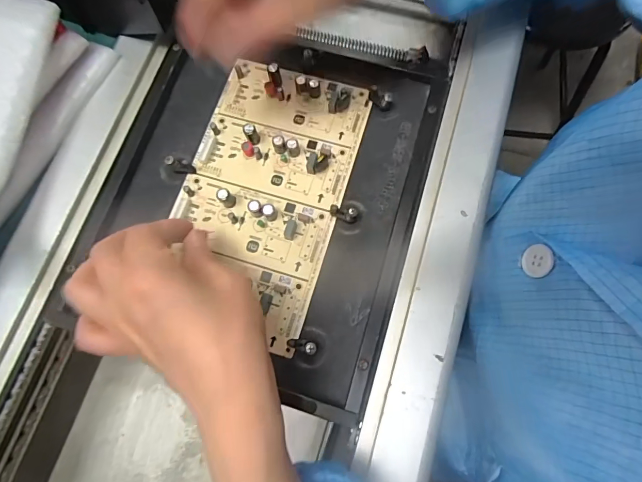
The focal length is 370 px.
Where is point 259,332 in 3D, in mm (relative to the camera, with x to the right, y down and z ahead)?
(-33, 49, 197)

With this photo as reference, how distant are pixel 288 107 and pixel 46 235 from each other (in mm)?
215

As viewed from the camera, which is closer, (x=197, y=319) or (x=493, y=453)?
(x=197, y=319)

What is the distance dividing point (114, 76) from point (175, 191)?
11.6 cm

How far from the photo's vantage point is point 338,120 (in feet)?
1.012

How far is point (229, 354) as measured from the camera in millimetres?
181

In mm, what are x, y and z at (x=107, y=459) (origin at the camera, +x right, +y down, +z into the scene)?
(-201, 205, 349)

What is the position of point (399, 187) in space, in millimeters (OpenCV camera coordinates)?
(62, -42, 292)

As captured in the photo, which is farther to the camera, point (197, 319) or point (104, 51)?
point (104, 51)

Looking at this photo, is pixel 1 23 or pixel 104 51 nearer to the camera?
pixel 1 23

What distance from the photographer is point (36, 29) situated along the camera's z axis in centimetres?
27.2

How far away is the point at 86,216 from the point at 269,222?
5.64 inches

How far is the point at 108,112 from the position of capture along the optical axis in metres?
0.315

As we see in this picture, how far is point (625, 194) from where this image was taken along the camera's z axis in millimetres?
195

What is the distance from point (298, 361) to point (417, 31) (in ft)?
1.329

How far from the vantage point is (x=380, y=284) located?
10.80 inches

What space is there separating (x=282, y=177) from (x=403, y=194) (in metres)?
0.097

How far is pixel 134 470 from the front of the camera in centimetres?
34.5

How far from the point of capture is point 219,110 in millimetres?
315

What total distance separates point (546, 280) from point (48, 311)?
13.26 inches

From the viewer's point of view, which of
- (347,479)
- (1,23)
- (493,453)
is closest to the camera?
(347,479)

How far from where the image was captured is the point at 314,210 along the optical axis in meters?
0.290

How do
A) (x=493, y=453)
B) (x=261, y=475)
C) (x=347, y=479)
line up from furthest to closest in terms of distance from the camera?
(x=493, y=453)
(x=347, y=479)
(x=261, y=475)
